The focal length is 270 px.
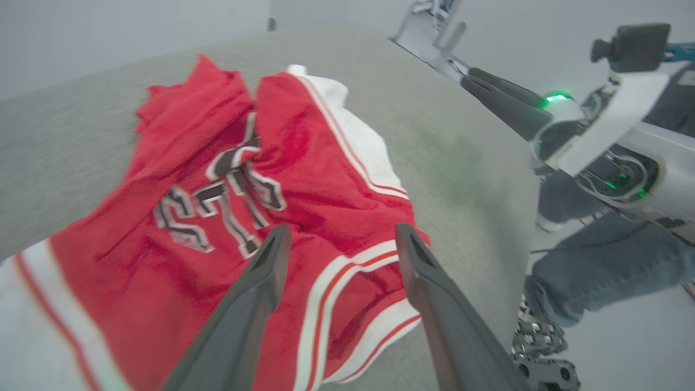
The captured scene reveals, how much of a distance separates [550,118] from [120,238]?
0.333 meters

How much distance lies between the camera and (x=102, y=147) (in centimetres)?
21.4

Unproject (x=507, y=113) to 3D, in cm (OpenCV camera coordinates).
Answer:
(15.0, -7.0, 24.6)

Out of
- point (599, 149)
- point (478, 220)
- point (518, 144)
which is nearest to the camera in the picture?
point (599, 149)

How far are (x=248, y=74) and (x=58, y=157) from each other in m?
0.203

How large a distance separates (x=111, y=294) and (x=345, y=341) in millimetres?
148

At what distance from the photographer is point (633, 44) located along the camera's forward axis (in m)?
0.191

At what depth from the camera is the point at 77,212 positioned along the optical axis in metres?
0.178

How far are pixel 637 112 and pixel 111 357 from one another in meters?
0.366

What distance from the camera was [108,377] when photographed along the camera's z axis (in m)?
0.134

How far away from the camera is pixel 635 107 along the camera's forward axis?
18.0cm

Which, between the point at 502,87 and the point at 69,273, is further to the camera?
the point at 502,87

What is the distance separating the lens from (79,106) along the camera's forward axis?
236mm

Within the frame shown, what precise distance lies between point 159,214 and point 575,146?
0.318m

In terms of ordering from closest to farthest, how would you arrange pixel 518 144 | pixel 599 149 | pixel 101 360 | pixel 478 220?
pixel 101 360 < pixel 599 149 < pixel 478 220 < pixel 518 144

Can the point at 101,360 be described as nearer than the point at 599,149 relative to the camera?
Yes

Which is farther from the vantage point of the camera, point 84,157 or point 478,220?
point 478,220

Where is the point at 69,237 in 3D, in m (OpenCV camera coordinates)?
(-0.165, 0.029, 0.153)

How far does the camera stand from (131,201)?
0.175 metres

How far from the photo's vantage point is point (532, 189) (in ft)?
1.241

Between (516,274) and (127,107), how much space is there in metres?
0.428

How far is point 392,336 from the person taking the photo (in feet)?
0.641

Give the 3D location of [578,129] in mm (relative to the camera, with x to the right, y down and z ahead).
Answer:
(184, -47, 205)
